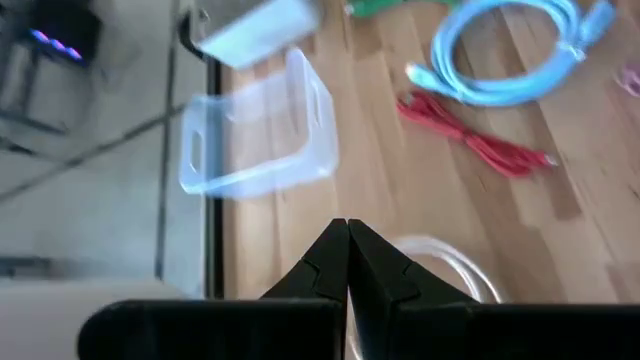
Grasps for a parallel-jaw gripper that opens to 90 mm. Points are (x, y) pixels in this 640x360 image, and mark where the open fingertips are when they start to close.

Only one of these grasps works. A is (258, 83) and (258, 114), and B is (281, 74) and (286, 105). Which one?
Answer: A

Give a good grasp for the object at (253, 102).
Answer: [[254, 201], [255, 165]]

